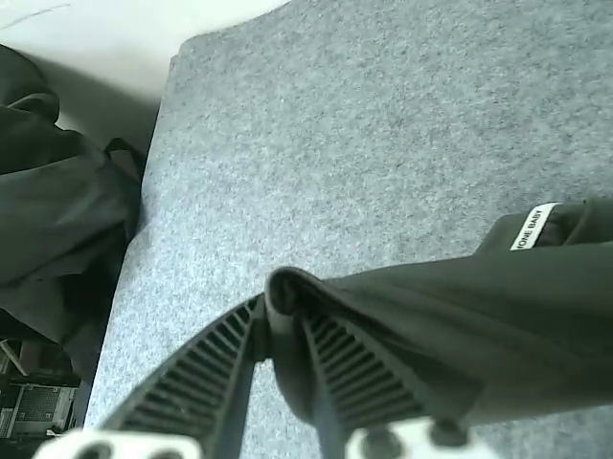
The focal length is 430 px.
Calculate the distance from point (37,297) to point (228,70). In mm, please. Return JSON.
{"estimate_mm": 329}
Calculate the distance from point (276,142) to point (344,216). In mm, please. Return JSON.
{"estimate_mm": 116}
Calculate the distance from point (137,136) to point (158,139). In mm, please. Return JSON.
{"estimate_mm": 254}
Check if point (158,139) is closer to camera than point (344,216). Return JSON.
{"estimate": false}
